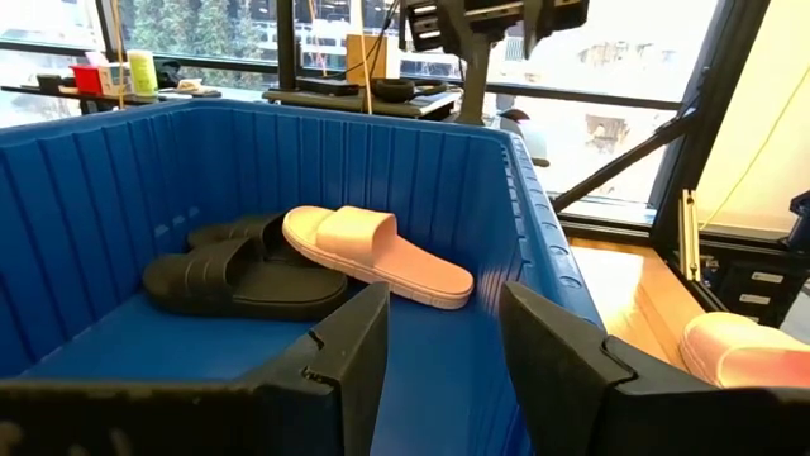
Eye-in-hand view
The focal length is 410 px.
Someone who gets it right says the black slide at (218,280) is on which side of the gripper in the camera view, left or right? Format: JSON
Answer: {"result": "left"}
If you faced the camera, which of your ears, left or right, would be farther from the black slide? Format: JSON
Answer: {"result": "left"}
